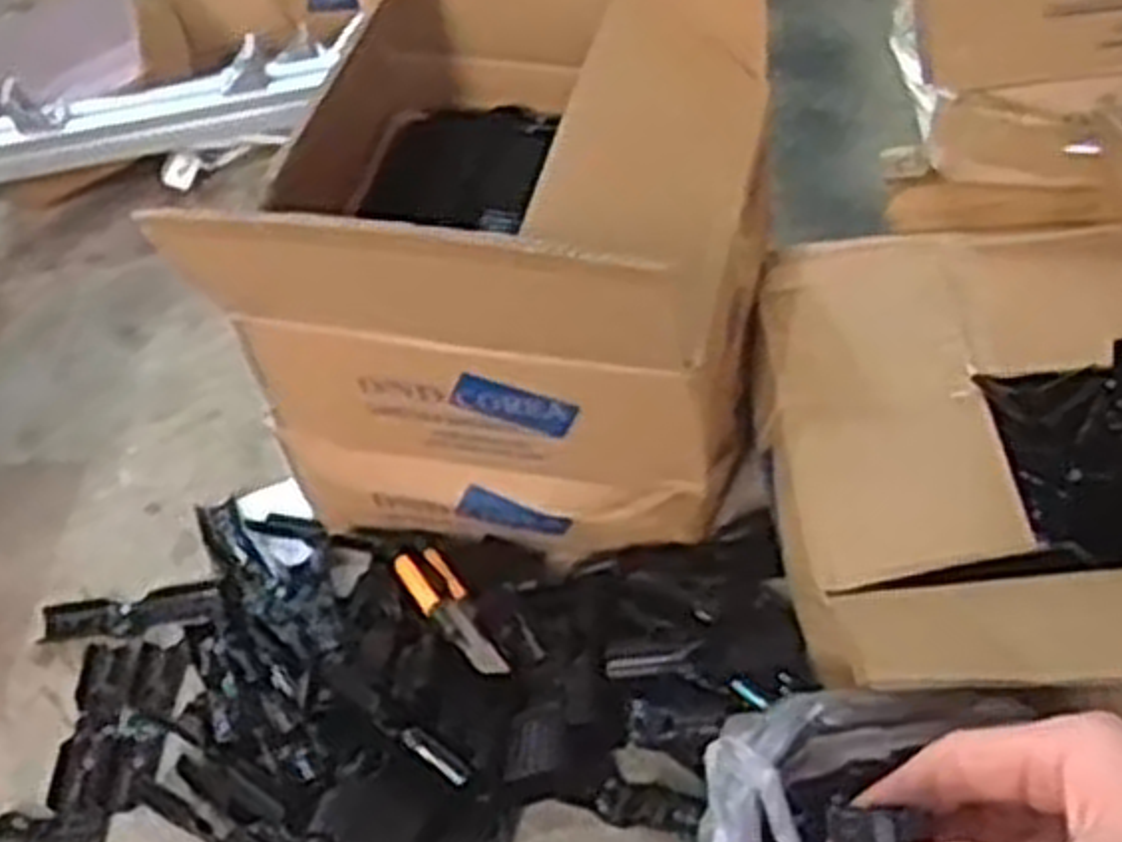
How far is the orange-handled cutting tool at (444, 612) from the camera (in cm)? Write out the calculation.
Opposite edges: (408, 552), (496, 676)
Actual size across the line of sight: about 10.4 cm
Size in the image = sqrt((496 - 408)^2 + (676 - 552)^2) = 152 px
Focal length: about 1460 px
Distance from the camera = focal length * actual size / size in the image = 1460 * 10.4 / 152 = 99.9 cm
